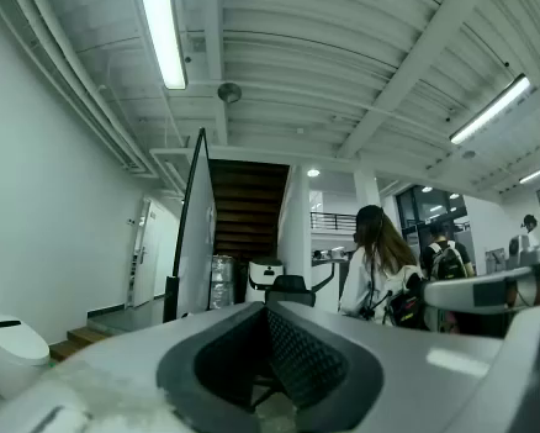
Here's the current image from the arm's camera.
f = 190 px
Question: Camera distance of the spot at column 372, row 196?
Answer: 2.44 m.

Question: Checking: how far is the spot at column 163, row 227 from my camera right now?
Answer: 3.91 m.

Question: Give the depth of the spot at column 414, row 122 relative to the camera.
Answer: 1.66 m.

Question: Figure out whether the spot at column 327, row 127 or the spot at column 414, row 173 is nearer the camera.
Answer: The spot at column 327, row 127.

